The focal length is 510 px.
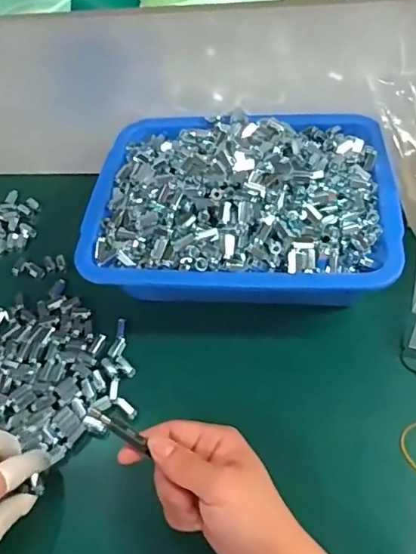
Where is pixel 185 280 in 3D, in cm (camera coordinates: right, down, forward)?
(-2.0, 0.2, 46.3)

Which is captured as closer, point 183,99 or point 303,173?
point 303,173

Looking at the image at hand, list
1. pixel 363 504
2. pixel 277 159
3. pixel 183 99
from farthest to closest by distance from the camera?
pixel 183 99
pixel 277 159
pixel 363 504

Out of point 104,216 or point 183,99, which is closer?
point 104,216

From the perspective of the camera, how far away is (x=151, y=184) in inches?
19.46

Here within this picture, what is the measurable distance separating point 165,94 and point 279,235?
244 millimetres

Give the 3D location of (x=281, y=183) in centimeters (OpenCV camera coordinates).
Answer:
(7.0, -9.0, 47.2)

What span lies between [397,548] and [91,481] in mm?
256

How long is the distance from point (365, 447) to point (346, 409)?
37 mm

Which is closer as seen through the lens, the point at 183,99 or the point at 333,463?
the point at 333,463

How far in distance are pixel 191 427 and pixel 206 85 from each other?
14.59 inches

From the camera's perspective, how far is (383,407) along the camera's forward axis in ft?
1.538

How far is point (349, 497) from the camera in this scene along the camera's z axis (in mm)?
447

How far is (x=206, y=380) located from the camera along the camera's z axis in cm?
52.6

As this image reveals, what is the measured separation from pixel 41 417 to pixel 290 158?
34.4cm

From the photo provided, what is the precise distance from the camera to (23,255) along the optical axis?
0.625 m

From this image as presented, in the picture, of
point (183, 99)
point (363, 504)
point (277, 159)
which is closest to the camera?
point (363, 504)

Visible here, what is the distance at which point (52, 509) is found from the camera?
17.97 inches

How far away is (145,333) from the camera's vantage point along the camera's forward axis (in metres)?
0.541

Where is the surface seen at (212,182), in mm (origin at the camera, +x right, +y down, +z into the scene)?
(5, -91, 472)

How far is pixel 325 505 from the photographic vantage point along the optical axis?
450 mm

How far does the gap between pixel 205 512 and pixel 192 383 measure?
0.558 ft

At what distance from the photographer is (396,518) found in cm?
42.3
